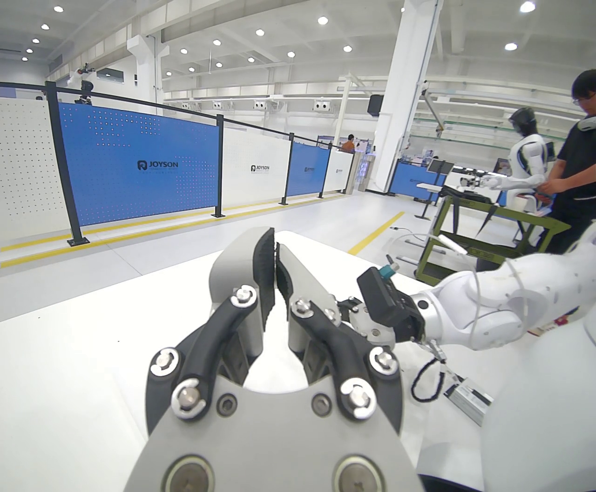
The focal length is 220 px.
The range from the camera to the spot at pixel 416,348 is 42.4 centimeters.
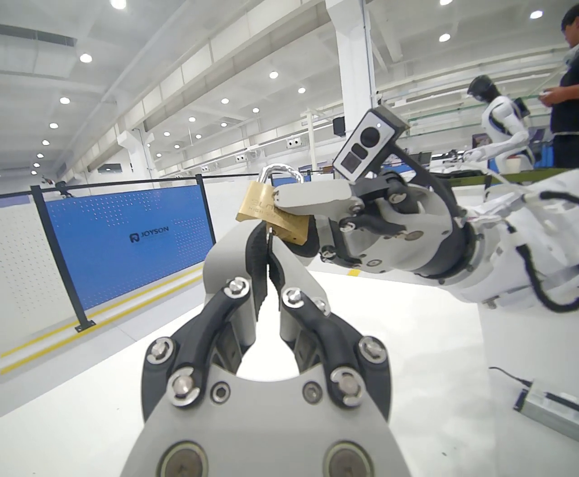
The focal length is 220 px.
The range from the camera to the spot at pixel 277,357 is 38.0 centimeters.
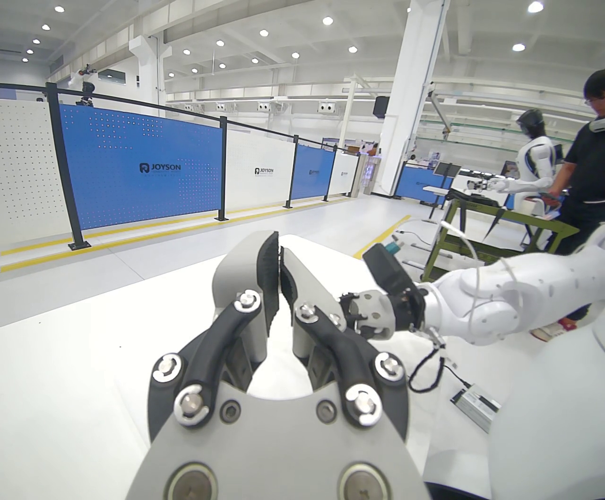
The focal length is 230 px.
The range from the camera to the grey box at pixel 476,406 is 95.1 centimeters.
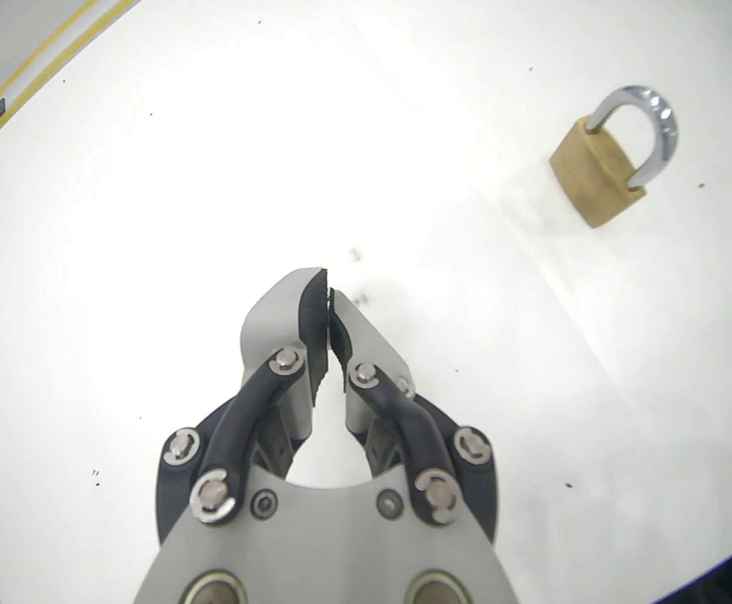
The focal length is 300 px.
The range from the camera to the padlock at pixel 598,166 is 13.1 centimeters.
